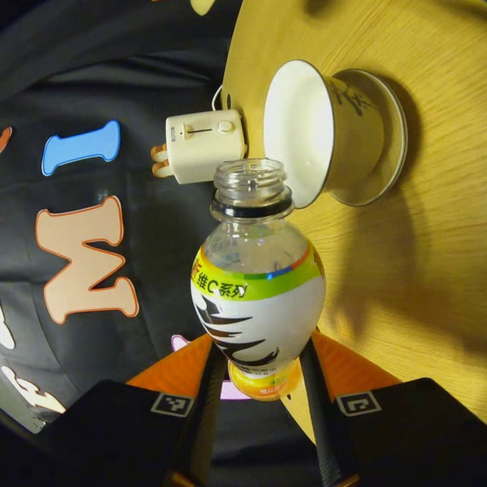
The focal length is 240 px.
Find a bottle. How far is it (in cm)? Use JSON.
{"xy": [258, 271], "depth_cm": 8.0}
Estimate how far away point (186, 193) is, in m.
0.635
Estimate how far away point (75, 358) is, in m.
0.435
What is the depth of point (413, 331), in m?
0.119
